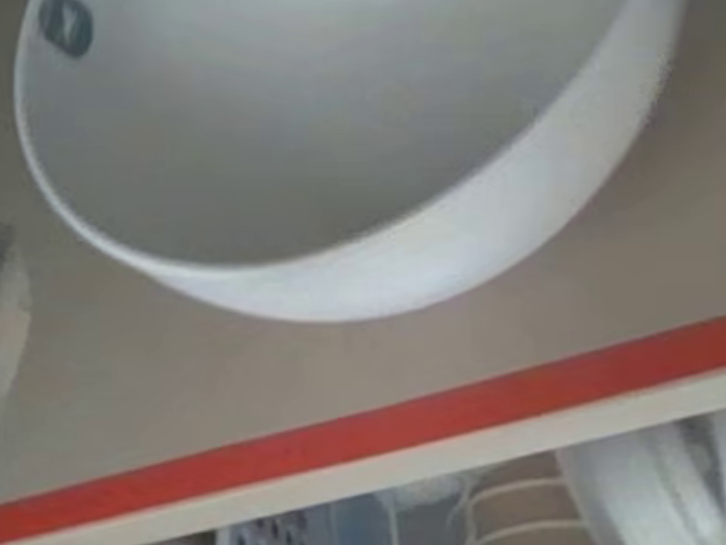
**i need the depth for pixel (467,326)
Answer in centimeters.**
About 22.5 centimetres.

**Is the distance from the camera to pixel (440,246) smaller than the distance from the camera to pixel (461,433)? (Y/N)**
Y.

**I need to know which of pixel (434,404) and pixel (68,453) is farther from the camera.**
Pixel (68,453).

